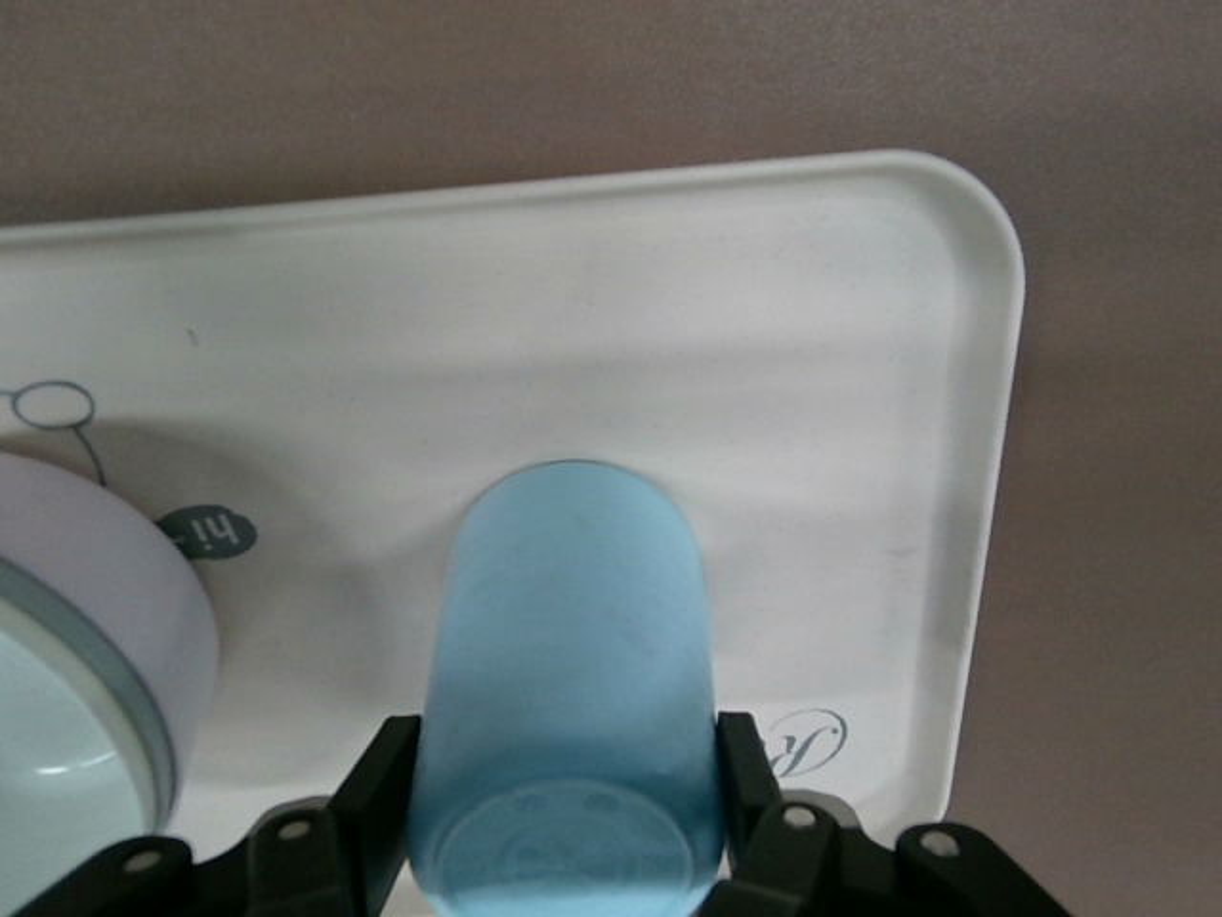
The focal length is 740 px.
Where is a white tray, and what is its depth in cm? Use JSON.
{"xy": [783, 339], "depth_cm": 17.4}
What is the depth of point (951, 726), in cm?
22.6
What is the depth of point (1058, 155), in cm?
16.1
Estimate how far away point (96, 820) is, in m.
0.187
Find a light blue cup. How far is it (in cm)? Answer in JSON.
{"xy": [566, 801], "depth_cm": 11.7}
